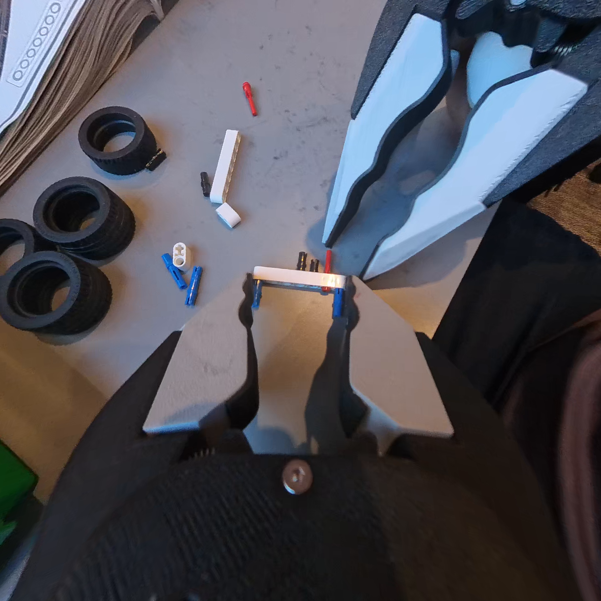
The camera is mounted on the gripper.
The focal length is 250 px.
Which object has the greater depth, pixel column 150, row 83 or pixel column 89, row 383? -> Pixel column 150, row 83
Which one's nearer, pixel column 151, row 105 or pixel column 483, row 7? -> Pixel column 483, row 7
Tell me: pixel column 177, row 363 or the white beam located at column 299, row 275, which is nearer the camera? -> Pixel column 177, row 363
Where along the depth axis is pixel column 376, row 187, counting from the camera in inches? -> 6.7 inches
